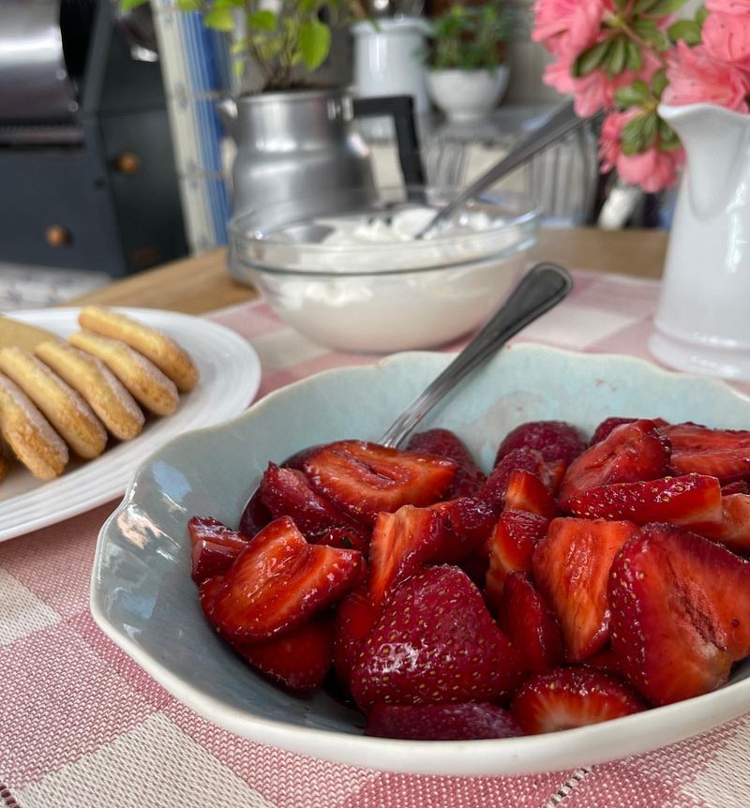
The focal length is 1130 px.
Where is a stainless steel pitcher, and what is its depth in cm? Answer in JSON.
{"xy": [311, 149], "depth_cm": 74.9}
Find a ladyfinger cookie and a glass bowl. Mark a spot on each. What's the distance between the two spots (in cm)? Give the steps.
Ladyfinger cookie: pixel (143, 343), depth ≈ 59.6 cm
Glass bowl: pixel (384, 266), depth ≈ 61.7 cm
Offset in the image plane ≈ 13.5 cm
Depth offset = 61.7 − 59.6 = 2.1 cm
Total distance = √(offset in the image plane² + depth offset²) = √(13.5² + 2.1²) = 13.7 cm
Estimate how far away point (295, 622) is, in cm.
41.0
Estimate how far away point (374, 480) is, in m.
0.469
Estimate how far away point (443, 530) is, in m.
0.430
